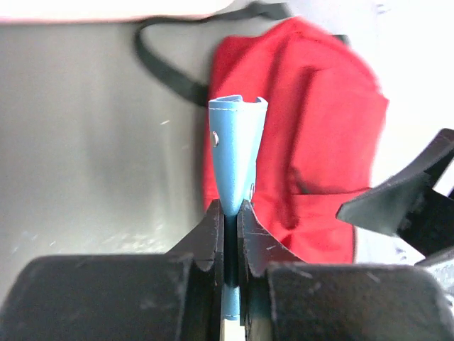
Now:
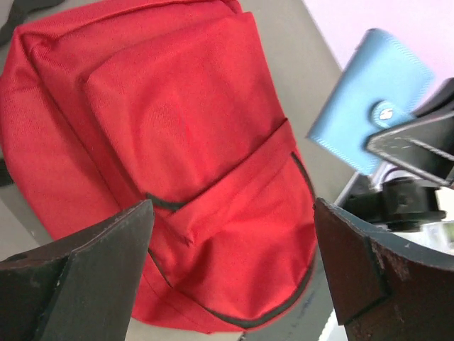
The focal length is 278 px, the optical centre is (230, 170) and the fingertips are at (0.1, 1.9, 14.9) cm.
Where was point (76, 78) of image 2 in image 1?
[304, 65]
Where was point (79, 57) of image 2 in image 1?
[311, 55]
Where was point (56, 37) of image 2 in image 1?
[305, 36]
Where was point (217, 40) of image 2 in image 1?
[368, 100]
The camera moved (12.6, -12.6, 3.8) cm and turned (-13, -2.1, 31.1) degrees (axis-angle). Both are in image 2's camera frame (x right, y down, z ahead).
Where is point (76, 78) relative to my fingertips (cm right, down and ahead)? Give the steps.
Match in image 1: (304, 65)
Lens distortion: small
With the camera's turn undone = (304, 65) rotated by (13, 2.1, -31.1) degrees = (232, -45)
Parallax in x = 232 - 76 = 156 px
Pixels from centre = 232 - 230 = 2 px
Depth = (focal length · move right - pixels from centre · move ahead) / parallax = (278 · 12.6 - 2 · 3.8) / 156 = (3502.8 - 7.6) / 156 = 3495.2 / 156 = 22.4 cm
Right of the camera = (x - centre x) · depth / focal length = (76 - 230) · 22.4 / 278 = -12.4 cm
Down from the camera = (y - centre y) · depth / focal length = (78 - 170) · 22.4 / 278 = -7.4 cm
Offset = (right, down, depth) - fingertips = (-12.4, -7.4, 22.4) - (0.1, 1.9, 14.9) = (-12.5, -9.3, 7.5) cm
Between the fingers? no
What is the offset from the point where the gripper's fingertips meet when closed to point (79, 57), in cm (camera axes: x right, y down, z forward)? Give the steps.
Match in image 1: (311, 55)
Lens distortion: small
With the camera's turn undone = (311, 55) rotated by (13, 2.1, -31.1) degrees = (233, -61)
Parallax in x = 233 - 79 = 154 px
Pixels from centre = 233 - 230 = 3 px
Depth = (focal length · move right - pixels from centre · move ahead) / parallax = (278 · 12.6 - 3 · 3.8) / 154 = (3502.8 - 11.4) / 154 = 3491.4 / 154 = 22.7 cm
Right of the camera ≈ -12.5 cm
Down from the camera ≈ -9.3 cm
Offset = (right, down, depth) - fingertips = (-12.5, -9.3, 22.7) - (0.1, 1.9, 14.9) = (-12.6, -11.2, 7.8) cm
Between the fingers? no
